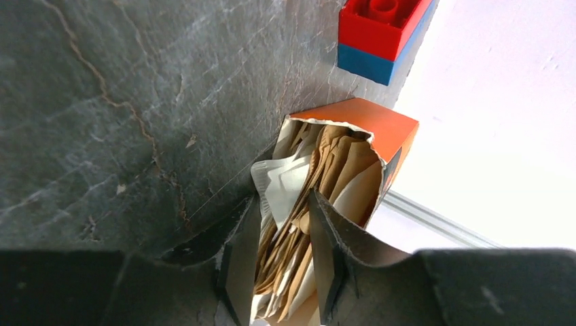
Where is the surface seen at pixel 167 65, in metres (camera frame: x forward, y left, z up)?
(0.069, 0.028, 0.023)

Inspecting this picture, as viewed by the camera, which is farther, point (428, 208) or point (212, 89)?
point (428, 208)

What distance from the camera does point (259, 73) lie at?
0.342 feet

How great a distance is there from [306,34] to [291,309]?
0.483ft

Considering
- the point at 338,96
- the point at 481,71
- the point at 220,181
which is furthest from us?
the point at 481,71

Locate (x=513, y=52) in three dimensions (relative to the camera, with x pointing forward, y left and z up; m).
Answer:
(0.435, -0.340, 0.167)

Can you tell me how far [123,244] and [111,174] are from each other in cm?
2.5

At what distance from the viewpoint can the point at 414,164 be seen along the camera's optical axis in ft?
2.01

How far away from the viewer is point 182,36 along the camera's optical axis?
6.9cm

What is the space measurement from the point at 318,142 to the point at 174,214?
6.9 centimetres

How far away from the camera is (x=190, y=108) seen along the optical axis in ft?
0.27

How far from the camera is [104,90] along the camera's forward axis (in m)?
0.06

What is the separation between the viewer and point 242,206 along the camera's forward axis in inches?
4.69

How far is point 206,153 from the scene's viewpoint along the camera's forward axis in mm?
98

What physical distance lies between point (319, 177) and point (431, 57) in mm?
459

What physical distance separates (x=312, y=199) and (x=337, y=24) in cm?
8.7

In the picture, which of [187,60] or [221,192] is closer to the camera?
[187,60]

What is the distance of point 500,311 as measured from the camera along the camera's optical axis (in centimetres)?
3.0

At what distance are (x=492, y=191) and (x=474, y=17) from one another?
1.051ft

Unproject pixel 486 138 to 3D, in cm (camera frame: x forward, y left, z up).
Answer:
(51.5, -35.4, 4.4)

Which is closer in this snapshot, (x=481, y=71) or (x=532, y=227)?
(x=481, y=71)

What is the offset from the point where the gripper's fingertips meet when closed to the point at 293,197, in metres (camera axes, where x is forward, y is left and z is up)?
(-0.009, -0.005, 0.001)

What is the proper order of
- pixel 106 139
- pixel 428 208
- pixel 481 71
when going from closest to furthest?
1. pixel 106 139
2. pixel 481 71
3. pixel 428 208

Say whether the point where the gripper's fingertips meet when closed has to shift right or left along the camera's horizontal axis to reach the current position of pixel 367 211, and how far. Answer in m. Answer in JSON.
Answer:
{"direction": "right", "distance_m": 0.039}

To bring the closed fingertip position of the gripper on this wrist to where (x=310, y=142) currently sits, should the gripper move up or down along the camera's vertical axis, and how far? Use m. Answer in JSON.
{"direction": "up", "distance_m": 0.027}

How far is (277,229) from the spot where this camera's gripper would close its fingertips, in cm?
1.7

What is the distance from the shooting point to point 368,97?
291mm
